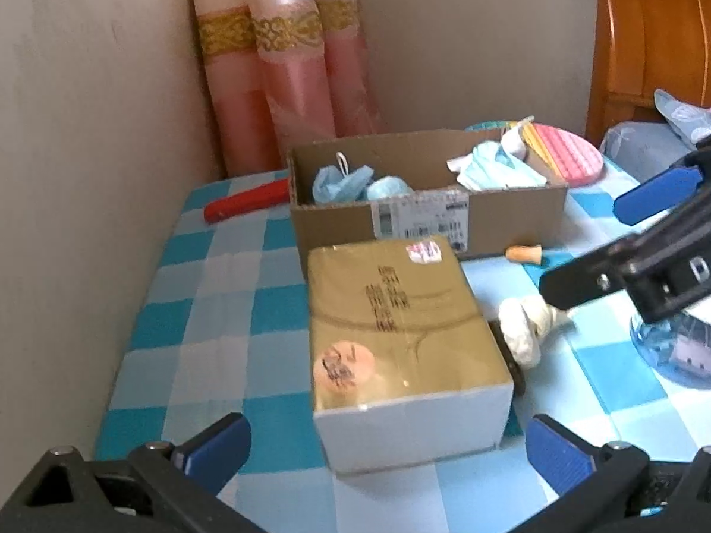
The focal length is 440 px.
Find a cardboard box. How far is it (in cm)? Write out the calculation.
Location: (411, 382)
Edge pixels: (312, 363), (494, 339)
Apparent size = √((494 − 312)² + (363 − 339)²) = 184 px
Physical size ≈ 9.1 cm
Depth = focal length × physical size ÷ apparent size = 440 × 9.1 ÷ 184 = 21.8 cm
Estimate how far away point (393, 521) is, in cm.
20.9
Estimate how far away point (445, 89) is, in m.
1.113
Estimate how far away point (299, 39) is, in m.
0.468
